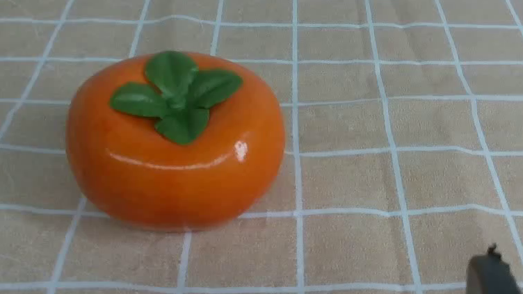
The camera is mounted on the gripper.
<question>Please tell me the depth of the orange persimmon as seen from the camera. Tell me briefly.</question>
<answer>Depth: 9.5in.</answer>
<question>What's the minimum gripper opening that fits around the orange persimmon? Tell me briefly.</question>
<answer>3.4in or so.</answer>
